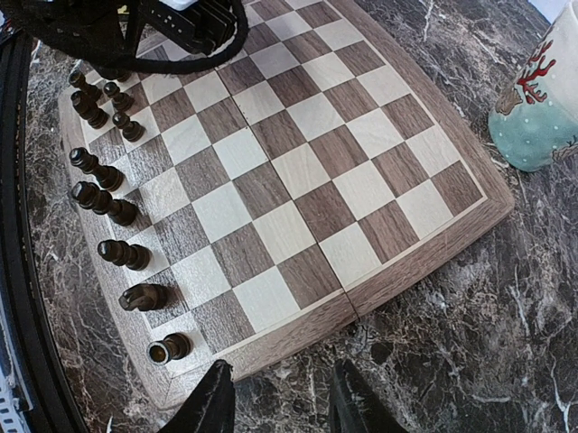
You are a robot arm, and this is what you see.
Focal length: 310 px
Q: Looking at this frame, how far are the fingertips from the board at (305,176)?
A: 0.128 metres
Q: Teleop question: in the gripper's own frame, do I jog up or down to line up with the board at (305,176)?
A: up
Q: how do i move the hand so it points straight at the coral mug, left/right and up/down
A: 0.185 metres right / 0.078 metres up
